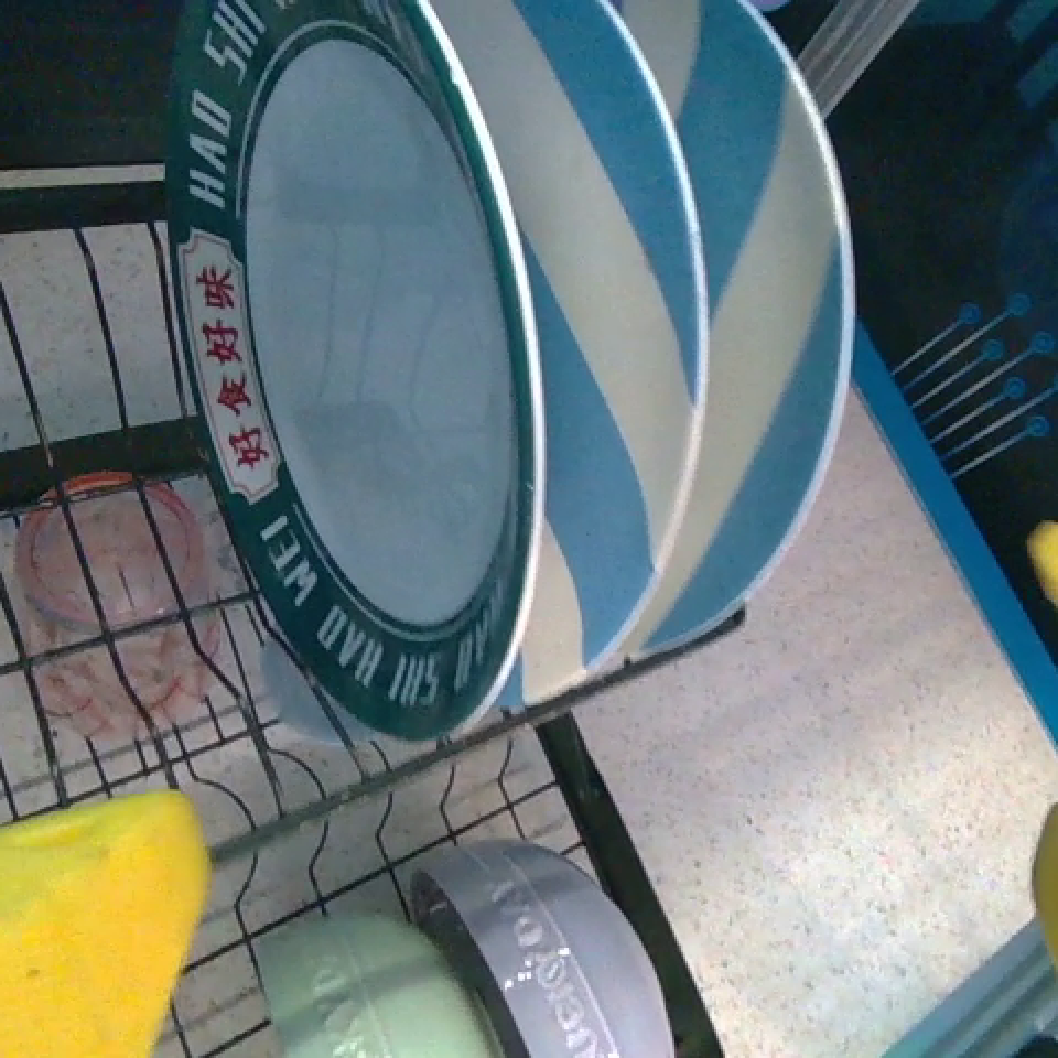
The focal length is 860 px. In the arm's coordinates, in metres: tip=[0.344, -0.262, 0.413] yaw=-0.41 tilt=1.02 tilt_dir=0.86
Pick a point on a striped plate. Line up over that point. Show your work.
Striped plate: at (763, 166)
Going straight down, the gripper lands at: (282, 931)
Gap right in the picture: about 0.047 m
Gap up in the picture: about 0.153 m
Picture right, in the arm's axes = (cos(yaw), sin(yaw)) = (cos(-0.41), sin(-0.41)) = (0.917, -0.399)
Picture up, in the arm's axes = (-sin(yaw), cos(yaw)) = (0.399, 0.917)
Move = gap right * picture right + gap up * picture up = 0.047 * (0.917, -0.399) + 0.153 * (0.399, 0.917) = (0.104, 0.122) m
Target = tip + move = (0.344, -0.262) + (0.104, 0.122) = (0.448, -0.140) m
Length of the move = sqrt(0.104^2 + 0.122^2) = 0.160 m
Lined up to begin with (within 0.02 m)? 0.160 >= 0.02, so no
